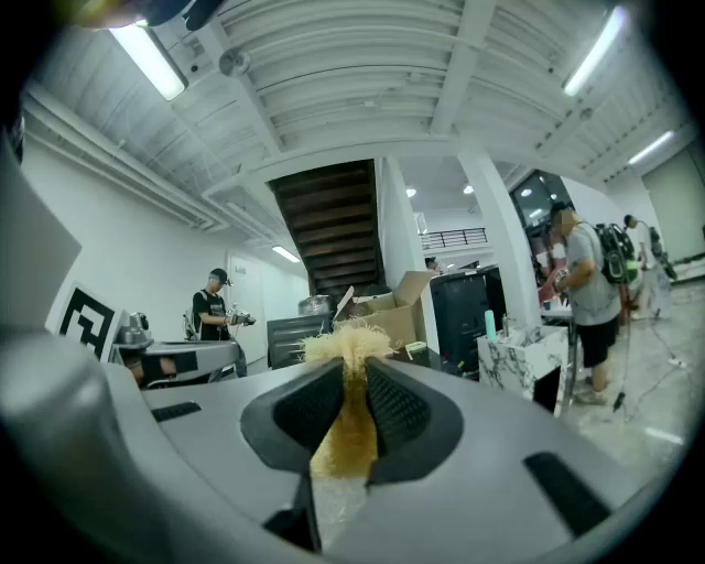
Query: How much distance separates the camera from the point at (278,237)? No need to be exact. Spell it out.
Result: two hundred ninety-five centimetres
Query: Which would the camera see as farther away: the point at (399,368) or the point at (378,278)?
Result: the point at (378,278)
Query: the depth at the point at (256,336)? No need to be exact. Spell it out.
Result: two hundred eighty-four centimetres
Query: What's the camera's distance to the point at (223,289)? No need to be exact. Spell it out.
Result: two hundred thirty centimetres
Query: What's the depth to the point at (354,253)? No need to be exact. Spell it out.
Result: two hundred seventy-four centimetres
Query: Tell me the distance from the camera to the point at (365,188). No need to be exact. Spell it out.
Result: one hundred ninety-seven centimetres
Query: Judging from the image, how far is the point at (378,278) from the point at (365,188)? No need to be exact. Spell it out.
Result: one hundred fifty-one centimetres
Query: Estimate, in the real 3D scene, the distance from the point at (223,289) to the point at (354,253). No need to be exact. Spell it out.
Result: two hundred twenty-five centimetres
